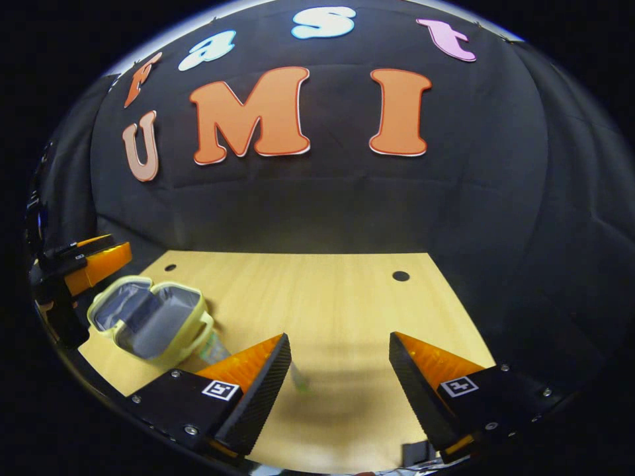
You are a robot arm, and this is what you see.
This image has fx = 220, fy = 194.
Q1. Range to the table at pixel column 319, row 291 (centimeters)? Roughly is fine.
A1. Roughly 57 centimeters from the viewpoint.

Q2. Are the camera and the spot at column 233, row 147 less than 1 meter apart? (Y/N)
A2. Y.

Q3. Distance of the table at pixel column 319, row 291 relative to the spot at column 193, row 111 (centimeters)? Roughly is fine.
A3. Straight line: 74 centimeters.

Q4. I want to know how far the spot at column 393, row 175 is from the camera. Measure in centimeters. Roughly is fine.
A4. Depth: 55 centimeters.

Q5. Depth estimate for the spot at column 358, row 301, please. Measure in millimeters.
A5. Approximately 521 millimeters.

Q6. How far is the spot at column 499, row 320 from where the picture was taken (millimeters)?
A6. Depth: 546 millimeters.

